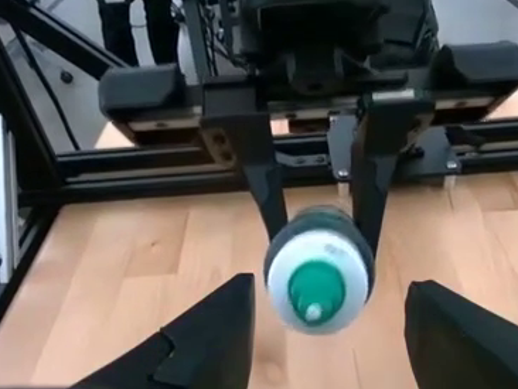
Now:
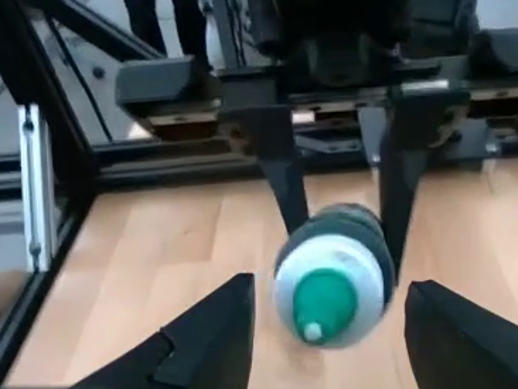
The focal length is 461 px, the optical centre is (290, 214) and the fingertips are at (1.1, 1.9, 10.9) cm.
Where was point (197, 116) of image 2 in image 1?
[177, 123]
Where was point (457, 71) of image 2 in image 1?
[422, 82]
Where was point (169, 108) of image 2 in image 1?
[150, 114]
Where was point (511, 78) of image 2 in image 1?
[469, 89]
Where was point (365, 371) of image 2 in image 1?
[327, 382]
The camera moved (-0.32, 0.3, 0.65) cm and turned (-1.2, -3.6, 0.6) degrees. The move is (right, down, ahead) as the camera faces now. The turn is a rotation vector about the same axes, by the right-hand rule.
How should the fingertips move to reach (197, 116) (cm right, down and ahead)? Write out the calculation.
Same point in image 1: (177, 123)
Lens distortion: small
Without the rotation = (177, 123) rotated by (1.2, 3.6, -0.6) degrees = (206, 115)
Parallax in x = 206 - 197 = 9 px, too small to triangulate
Depth by eye ≈ 20.5 cm
Right of the camera = (x - centre x) · depth / focal length = (197 - 290) · 20.5 / 461 = -4.1 cm
Down from the camera = (y - centre y) · depth / focal length = (116 - 214) · 20.5 / 461 = -4.4 cm
Offset = (right, down, depth) - fingertips = (-4.1, -4.4, 20.5) - (1.1, 1.9, 10.9) = (-5.2, -6.3, 9.6) cm
Between the fingers? no
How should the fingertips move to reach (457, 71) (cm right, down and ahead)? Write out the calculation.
Same point in image 1: (422, 82)
Lens distortion: small
Without the rotation = (422, 82) rotated by (1.2, 3.6, -0.6) degrees = (453, 67)
Parallax in x = 453 - 457 = -4 px, too small to triangulate
Depth by eye ≈ 19.7 cm
Right of the camera = (x - centre x) · depth / focal length = (457 - 290) · 19.7 / 461 = 7.1 cm
Down from the camera = (y - centre y) · depth / focal length = (71 - 214) · 19.7 / 461 = -6.1 cm
Offset = (right, down, depth) - fingertips = (7.1, -6.1, 19.7) - (1.1, 1.9, 10.9) = (6.0, -8.0, 8.8) cm
Between the fingers? no
